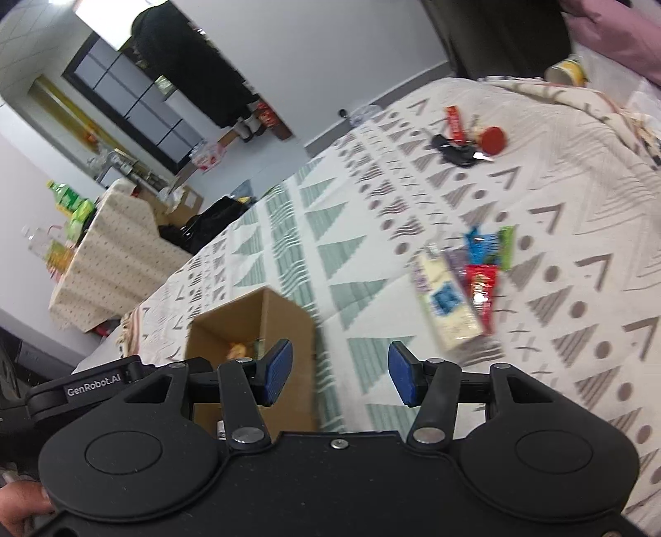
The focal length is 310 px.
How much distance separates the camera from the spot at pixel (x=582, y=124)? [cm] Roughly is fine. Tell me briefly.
Its depth is about 25 cm.
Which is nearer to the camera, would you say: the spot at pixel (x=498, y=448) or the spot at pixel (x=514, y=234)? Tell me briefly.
The closer one is the spot at pixel (x=498, y=448).
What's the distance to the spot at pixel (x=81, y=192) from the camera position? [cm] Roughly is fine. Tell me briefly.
The spot at pixel (x=81, y=192) sits about 129 cm away.
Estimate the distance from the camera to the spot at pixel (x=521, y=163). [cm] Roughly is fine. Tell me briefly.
Approximately 33 cm.
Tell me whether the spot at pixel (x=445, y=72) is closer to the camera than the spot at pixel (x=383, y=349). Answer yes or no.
No.
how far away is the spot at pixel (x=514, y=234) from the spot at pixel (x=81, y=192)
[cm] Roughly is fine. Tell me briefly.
Around 202 cm, point to point.
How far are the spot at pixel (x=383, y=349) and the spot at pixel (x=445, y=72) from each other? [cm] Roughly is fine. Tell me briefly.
Somewhere around 159 cm.
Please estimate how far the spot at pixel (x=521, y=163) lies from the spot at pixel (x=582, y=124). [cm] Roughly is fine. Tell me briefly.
The distance is about 10 cm.
